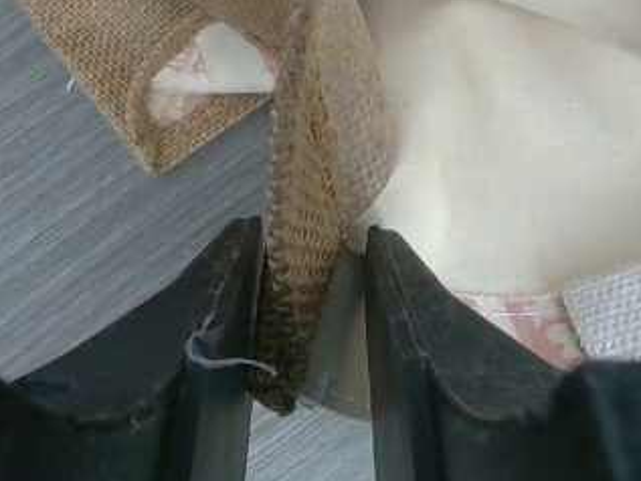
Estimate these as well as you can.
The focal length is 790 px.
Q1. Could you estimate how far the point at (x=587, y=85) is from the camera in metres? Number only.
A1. 0.192

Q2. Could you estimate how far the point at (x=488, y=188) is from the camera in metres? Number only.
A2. 0.169

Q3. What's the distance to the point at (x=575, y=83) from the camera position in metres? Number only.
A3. 0.191

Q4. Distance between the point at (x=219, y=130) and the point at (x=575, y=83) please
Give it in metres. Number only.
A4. 0.106

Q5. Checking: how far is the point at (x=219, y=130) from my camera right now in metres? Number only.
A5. 0.241

